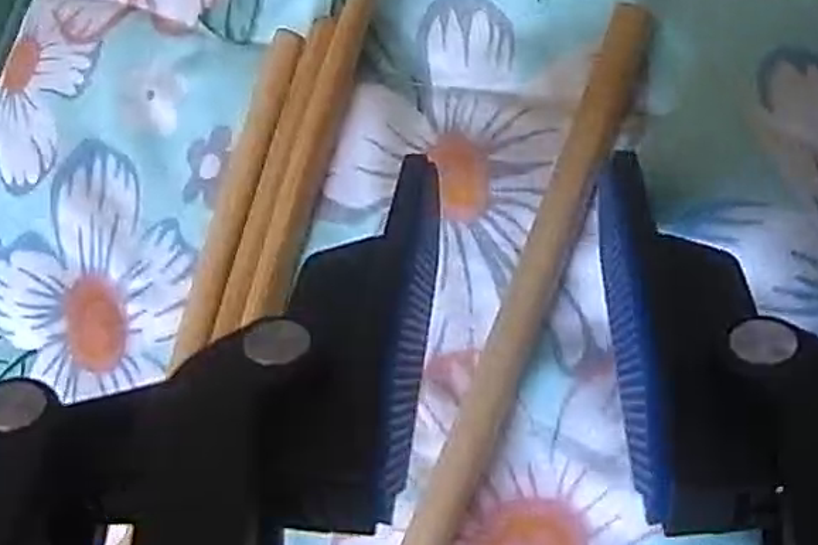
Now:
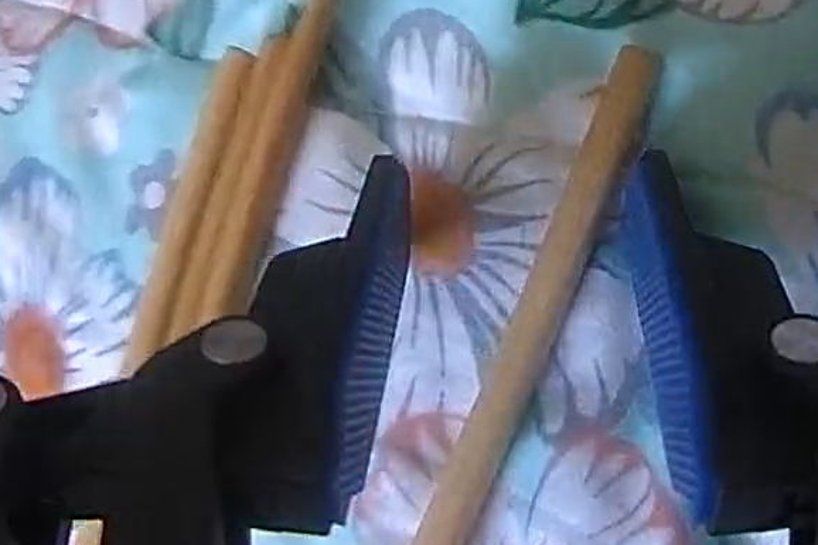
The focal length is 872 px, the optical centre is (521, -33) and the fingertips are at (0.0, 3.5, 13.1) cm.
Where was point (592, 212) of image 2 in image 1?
[592, 155]
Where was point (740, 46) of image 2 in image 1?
[740, 10]
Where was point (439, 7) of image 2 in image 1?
out of view
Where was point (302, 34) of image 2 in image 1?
[346, 18]
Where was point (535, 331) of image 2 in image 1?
[543, 267]
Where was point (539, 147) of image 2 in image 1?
[551, 103]
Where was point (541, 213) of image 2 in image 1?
[547, 160]
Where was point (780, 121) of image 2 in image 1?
[779, 72]
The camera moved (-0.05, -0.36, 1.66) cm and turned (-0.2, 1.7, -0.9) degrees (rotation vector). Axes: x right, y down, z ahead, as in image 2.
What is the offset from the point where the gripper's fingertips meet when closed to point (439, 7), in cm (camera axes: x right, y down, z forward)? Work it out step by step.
In image 1: out of view, so can't triangulate
Depth by eye ≈ 15.5 cm
Right of the camera = (x - centre x) * depth / focal length = (439 - 521) * 15.5 / 872 = -1.5 cm
Down from the camera = (y - centre y) * depth / focal length = (7 - (-33)) * 15.5 / 872 = 0.7 cm
From the fingertips = (right, down, depth) - fingertips = (-1.5, 0.7, 15.5) - (0.0, 3.5, 13.1) = (-1.5, -2.8, 2.4) cm
Would the fingertips close on that exact spot? no
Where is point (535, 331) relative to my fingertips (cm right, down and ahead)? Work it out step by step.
In image 1: (543, 267)
Lens distortion: too large to triangulate
Depth by eye ≈ 11.5 cm
Right of the camera ≈ 0.2 cm
Down from the camera ≈ 5.1 cm
From the fingertips = (right, down, depth) - fingertips = (0.2, 5.1, 11.5) - (0.0, 3.5, 13.1) = (0.2, 1.6, -1.6) cm
Would the fingertips close on that exact spot? maybe
